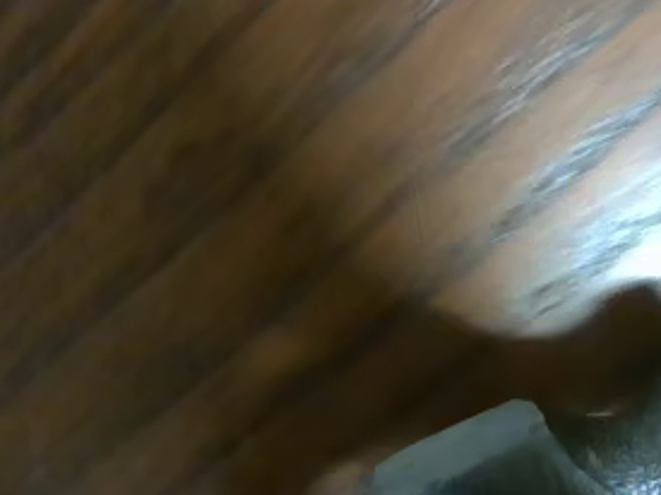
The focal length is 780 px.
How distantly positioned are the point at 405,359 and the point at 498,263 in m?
0.016

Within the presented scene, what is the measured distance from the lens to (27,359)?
3.70 inches

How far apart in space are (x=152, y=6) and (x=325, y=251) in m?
0.030

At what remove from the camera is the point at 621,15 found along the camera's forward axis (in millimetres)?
78

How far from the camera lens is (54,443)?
0.098 metres

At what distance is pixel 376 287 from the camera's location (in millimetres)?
88

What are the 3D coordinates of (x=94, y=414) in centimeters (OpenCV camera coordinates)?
(-2.8, 2.0, 9.6)

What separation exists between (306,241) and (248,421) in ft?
0.079

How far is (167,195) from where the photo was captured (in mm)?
87

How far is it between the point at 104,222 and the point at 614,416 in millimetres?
61

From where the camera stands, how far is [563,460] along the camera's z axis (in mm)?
82

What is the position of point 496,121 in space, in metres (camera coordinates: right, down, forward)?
(0.018, -0.013, 0.082)

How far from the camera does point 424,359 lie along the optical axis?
0.091 metres

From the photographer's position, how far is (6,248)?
3.54 inches

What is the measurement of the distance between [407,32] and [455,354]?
0.036 m

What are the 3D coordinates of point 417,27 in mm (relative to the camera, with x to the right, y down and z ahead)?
(9, -22, 80)

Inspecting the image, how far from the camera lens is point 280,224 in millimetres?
87
